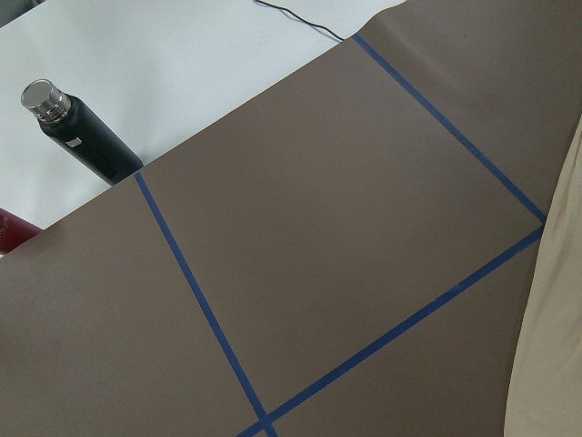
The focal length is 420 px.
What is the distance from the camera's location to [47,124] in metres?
0.580

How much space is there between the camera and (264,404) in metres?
0.481

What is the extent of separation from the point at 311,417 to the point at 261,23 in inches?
28.82

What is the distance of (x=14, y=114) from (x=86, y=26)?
252mm

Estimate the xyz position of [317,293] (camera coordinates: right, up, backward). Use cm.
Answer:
(3.2, -8.9, -51.8)

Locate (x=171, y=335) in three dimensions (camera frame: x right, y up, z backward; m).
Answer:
(-0.151, -0.144, -0.531)

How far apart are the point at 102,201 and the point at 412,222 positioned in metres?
0.445

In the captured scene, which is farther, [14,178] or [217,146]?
[14,178]

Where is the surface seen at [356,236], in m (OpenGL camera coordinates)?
(0.082, -0.019, -0.537)

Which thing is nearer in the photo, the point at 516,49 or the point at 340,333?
the point at 340,333

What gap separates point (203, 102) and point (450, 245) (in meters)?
0.527

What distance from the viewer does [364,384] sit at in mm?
470

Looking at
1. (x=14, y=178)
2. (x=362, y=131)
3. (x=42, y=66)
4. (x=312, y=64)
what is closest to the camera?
(x=362, y=131)

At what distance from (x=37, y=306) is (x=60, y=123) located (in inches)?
10.00

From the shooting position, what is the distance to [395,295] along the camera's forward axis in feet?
1.640

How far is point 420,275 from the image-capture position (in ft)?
1.652

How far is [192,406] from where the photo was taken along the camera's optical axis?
49.4 centimetres

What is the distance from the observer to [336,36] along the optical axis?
0.805 metres

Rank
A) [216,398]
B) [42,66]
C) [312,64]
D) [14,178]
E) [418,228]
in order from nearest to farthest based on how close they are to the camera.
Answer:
[216,398]
[418,228]
[312,64]
[14,178]
[42,66]

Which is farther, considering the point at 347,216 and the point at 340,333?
the point at 347,216

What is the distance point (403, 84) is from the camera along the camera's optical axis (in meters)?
0.612

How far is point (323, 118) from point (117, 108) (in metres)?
0.453

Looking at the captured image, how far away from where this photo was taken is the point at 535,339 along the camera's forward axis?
452 millimetres
